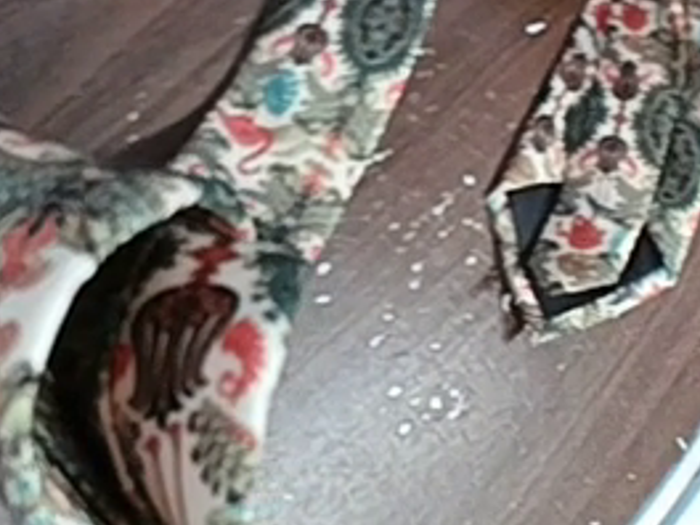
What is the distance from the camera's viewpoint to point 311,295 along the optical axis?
0.942ft

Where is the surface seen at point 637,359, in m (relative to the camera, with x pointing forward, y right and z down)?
(0.355, 0.119, 0.041)

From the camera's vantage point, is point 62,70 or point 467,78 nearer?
point 62,70

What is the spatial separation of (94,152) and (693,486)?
284mm

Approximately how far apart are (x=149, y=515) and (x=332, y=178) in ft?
0.68

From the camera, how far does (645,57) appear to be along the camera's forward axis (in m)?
0.35

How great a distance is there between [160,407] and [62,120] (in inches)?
7.66

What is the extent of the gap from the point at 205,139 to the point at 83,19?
5.4 centimetres

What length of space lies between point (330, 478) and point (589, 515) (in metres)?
0.12

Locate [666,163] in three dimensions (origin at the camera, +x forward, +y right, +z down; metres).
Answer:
(0.337, 0.126, -0.036)

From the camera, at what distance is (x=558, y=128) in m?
0.34

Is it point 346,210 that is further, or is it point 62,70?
point 346,210

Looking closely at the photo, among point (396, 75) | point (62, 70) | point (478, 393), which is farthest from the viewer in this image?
point (478, 393)

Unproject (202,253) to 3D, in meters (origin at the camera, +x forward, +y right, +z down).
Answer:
(0.088, -0.015, -0.001)

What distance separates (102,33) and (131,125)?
0.03m

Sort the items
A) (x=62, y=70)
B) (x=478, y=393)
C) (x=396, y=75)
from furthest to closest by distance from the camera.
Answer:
(x=478, y=393)
(x=396, y=75)
(x=62, y=70)

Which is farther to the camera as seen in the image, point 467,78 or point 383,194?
point 467,78

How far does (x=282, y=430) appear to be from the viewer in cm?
27.8

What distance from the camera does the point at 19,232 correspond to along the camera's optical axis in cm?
8.9

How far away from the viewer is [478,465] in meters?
0.31

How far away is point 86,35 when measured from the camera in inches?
10.24

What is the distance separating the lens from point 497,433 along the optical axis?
12.49 inches

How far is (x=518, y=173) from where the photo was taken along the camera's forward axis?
32.9 cm
